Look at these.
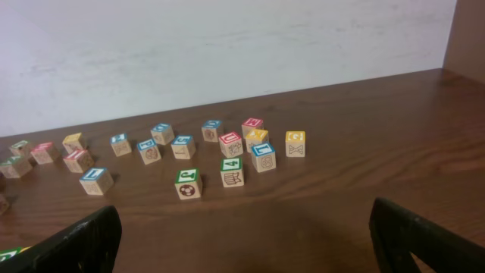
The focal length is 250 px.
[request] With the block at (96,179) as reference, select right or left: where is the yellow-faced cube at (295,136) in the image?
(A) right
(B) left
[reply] (A) right
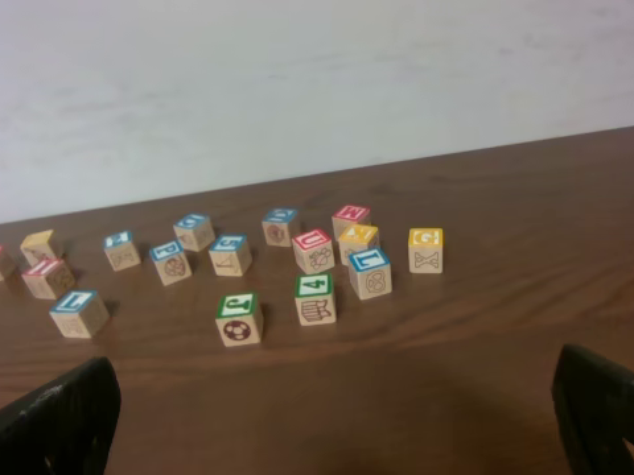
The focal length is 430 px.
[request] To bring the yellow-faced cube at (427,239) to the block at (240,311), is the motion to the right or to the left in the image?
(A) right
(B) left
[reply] (B) left
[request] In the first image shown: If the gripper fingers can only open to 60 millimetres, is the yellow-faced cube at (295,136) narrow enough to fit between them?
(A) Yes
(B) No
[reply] (A) Yes
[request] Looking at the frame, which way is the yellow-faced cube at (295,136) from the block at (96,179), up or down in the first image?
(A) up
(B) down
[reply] (A) up
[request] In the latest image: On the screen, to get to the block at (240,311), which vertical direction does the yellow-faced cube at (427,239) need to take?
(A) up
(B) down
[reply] (B) down
